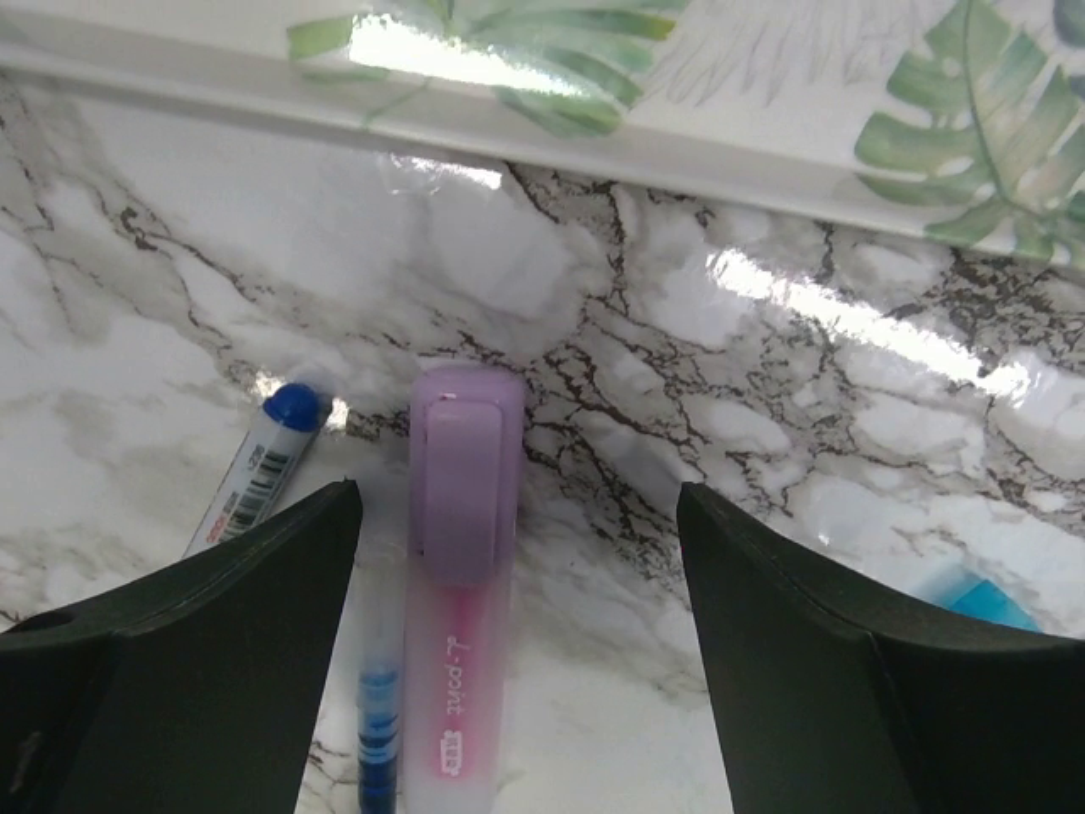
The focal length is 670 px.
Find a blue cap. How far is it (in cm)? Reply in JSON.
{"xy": [292, 406], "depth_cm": 13.7}
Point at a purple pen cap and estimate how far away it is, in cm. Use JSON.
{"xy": [465, 407], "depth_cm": 13.1}
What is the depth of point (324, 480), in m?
0.15
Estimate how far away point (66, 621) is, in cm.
7.4
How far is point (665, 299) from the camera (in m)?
0.14
